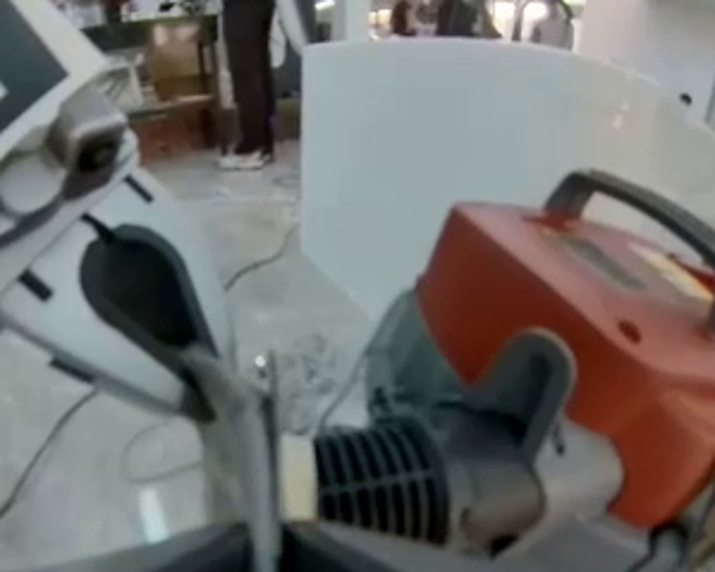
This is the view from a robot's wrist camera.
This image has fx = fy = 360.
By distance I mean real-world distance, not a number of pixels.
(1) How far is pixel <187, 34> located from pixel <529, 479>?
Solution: 247.3 cm
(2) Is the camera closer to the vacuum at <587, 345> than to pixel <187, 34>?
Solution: yep
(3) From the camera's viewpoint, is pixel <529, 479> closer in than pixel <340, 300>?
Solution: yep
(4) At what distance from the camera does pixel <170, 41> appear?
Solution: 173.6 cm
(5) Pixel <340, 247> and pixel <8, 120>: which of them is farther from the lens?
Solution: pixel <340, 247>
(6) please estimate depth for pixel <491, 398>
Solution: 13.6 cm
